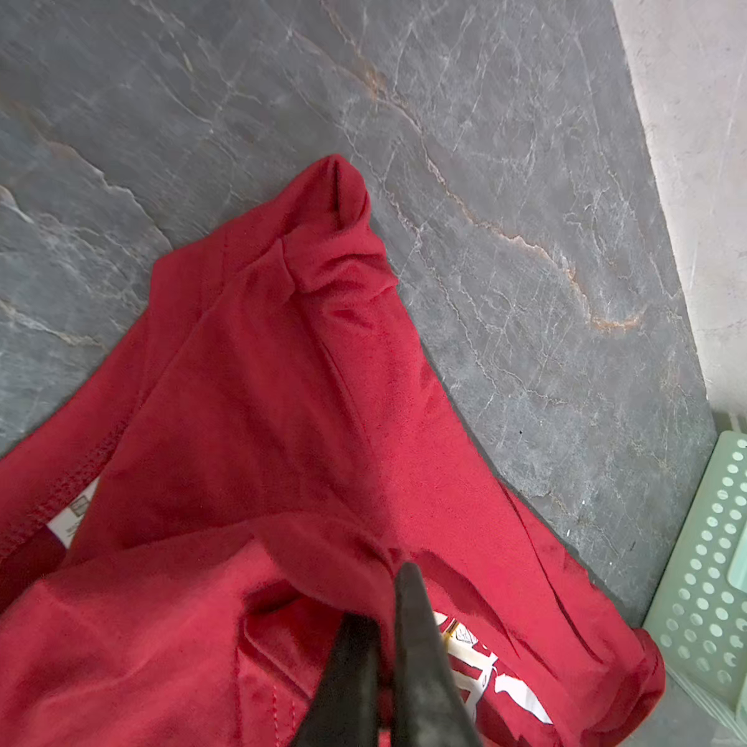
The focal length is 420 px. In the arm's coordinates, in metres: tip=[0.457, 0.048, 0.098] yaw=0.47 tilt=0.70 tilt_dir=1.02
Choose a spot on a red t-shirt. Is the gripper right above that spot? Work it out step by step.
Red t-shirt: pixel (266, 434)
Going straight down, the gripper lands at: (270, 487)
Offset right in the picture ≈ 0.000 m
Offset up in the picture ≈ 0.018 m
Picture right, in the arm's axes = (cos(yaw), sin(yaw)) = (cos(0.47), sin(0.47)) = (0.892, 0.453)
Picture up, in the arm's axes = (-sin(yaw), cos(yaw)) = (-0.453, 0.892)
Move = offset right × picture right + offset up × picture up = 0.000 × (0.892, 0.453) + 0.018 × (-0.453, 0.892) = (-0.008, 0.016) m
Target = tip + move = (0.457, 0.048) + (-0.008, 0.016) = (0.449, 0.064) m
Distance to move = √((-0.008)² + 0.016²) = 0.018 m
Lined up (within 0.02 m)? 0.018 < 0.02, so yes
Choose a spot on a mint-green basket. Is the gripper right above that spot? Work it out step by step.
Mint-green basket: pixel (734, 610)
Going straight down, the gripper lands at: (270, 487)
Offset right in the picture ≈ 0.402 m
Offset up in the picture ≈ -0.195 m
Picture right, in the arm's axes = (cos(yaw), sin(yaw)) = (cos(0.47), sin(0.47)) = (0.892, 0.453)
Picture up, in the arm's axes = (-sin(yaw), cos(yaw)) = (-0.453, 0.892)
Move = offset right × picture right + offset up × picture up = 0.402 × (0.892, 0.453) + (-0.195) × (-0.453, 0.892) = (0.447, 0.008) m
Target = tip + move = (0.457, 0.048) + (0.447, 0.008) = (0.904, 0.056) m
Distance to move = √(0.447² + 0.008²) = 0.447 m
Lined up (within 0.02 m)? 0.447 ≥ 0.02, so no
